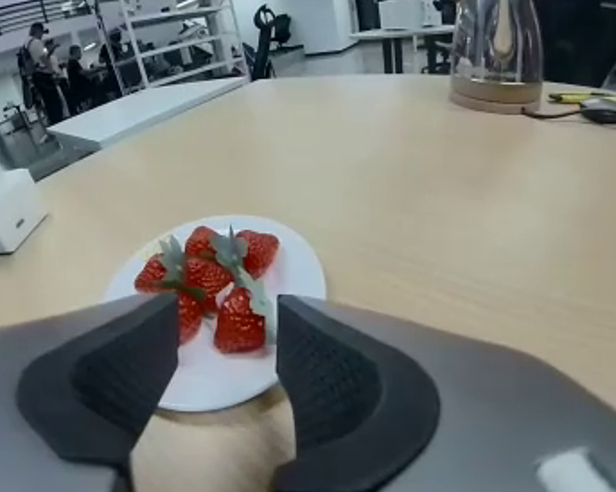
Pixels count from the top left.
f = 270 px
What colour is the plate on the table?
The plate is white.
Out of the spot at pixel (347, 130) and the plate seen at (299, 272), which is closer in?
the plate seen at (299, 272)
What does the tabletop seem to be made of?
Light wood or wood laminate
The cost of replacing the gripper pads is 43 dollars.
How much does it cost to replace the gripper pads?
Replacing the gripper pads costs 43 dollars.
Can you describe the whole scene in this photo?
A two-fingered gripper reaches toward a plate of strawberries on a round-edged table. A clear container and some small items sit further back on the table. Behind it is an office-like room with desks, a metal rack and a few people.
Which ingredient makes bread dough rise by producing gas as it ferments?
Yeast
